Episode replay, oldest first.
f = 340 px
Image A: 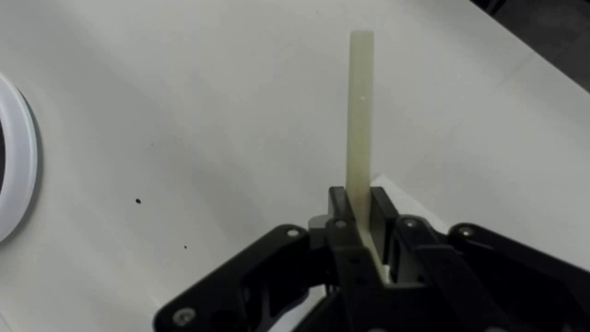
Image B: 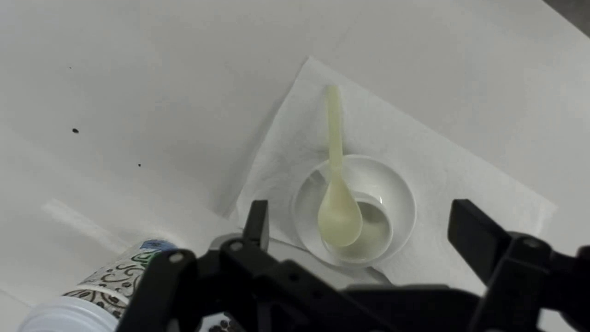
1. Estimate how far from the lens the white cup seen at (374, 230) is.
Somewhere near 30.9 centimetres.
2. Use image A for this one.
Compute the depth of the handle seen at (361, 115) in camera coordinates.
I'd say 16.1 centimetres.
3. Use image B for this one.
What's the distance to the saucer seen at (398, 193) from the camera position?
The saucer seen at (398, 193) sits about 31.9 centimetres away.
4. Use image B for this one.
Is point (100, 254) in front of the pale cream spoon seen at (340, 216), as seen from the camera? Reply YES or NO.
NO
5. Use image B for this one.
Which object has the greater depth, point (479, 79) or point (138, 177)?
Point (138, 177) lies farther out.
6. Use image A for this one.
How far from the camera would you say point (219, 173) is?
33.0 centimetres from the camera.
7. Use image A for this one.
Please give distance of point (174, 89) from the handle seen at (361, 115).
Somewhere around 24.5 centimetres.
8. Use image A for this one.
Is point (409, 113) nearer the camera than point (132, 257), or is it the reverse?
Point (409, 113) is in front.
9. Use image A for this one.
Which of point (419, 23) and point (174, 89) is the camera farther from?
Point (174, 89).
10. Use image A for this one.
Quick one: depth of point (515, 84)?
Depth: 26.0 centimetres.
